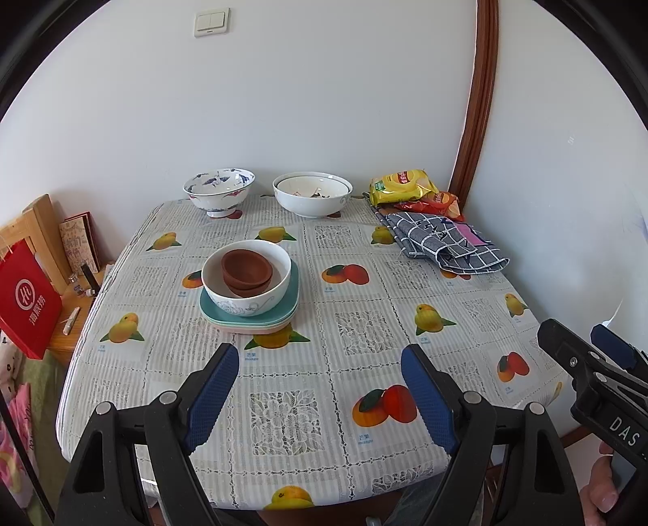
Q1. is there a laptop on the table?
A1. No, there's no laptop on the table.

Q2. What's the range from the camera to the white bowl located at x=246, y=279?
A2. I'd say 33.3 cm.

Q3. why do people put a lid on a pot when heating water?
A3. A lid traps heat and steam, so the water boils faster.

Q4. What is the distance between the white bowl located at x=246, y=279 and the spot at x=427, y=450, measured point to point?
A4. ~32.3 cm

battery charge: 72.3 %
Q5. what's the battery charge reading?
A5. 72.3 %.

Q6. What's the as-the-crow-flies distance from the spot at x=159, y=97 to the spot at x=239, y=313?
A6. Roughly 65.0 cm in a straight line.

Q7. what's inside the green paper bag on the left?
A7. The bag is red, and its contents aren't visible.

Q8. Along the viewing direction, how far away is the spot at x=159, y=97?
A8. That's 42.8 cm.

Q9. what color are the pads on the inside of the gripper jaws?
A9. Dark blue.

